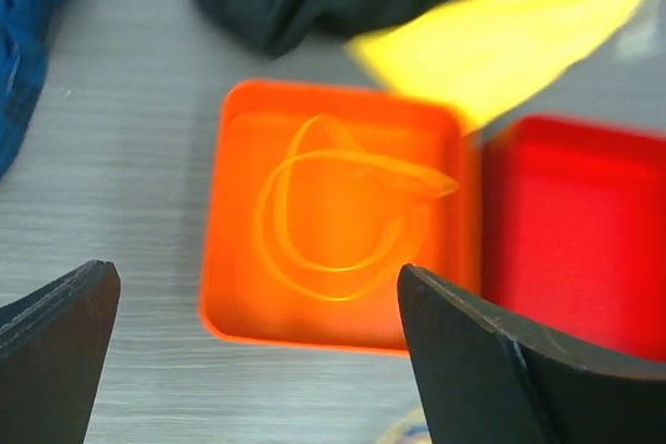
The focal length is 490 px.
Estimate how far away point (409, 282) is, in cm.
13.9
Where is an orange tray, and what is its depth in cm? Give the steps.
Position in the image: (343, 185)
Edge pixels: (334, 347), (358, 90)
Size in pixels = √((358 - 334)² + (347 - 90)²) = 258 px
Actual size ≈ 19.2 cm
Distance = focal length · actual size / size in pixels = 490 · 19.2 / 258 = 36.5 cm
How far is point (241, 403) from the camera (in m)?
0.360
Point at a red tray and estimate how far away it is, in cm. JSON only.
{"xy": [573, 190], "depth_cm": 40.8}
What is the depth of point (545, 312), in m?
0.385
